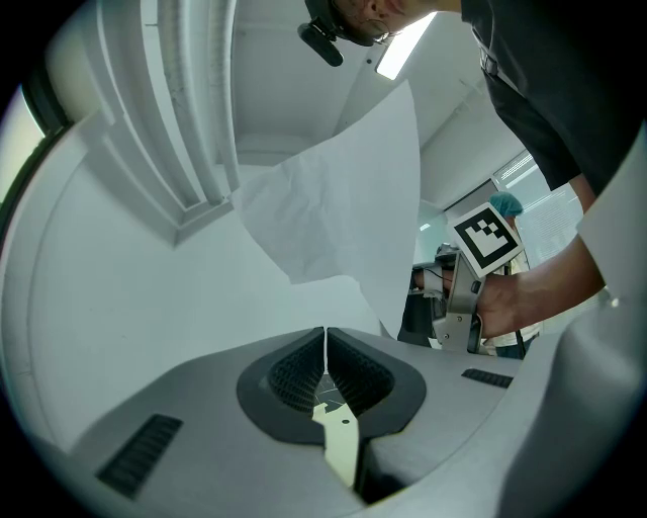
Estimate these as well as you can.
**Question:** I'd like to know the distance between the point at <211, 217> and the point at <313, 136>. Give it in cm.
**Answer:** 189.8

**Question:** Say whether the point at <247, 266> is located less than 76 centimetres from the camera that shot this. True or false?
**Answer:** false

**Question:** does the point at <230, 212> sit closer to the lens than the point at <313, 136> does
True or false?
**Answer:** true

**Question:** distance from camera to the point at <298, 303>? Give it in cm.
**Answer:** 110.7

